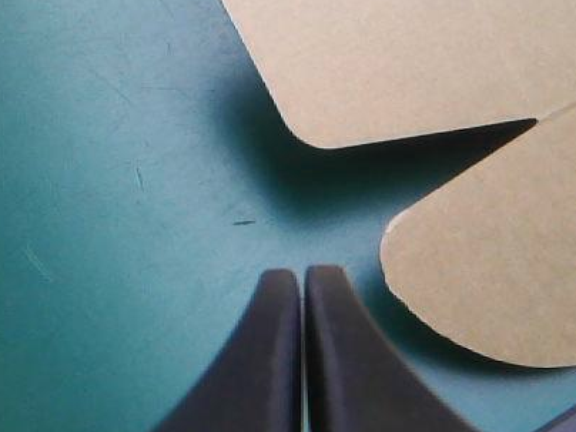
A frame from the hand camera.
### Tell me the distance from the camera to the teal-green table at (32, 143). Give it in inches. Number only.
12.6

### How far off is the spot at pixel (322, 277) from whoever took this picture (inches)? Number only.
4.5

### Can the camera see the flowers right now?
No

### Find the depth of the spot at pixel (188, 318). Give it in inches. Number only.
11.9

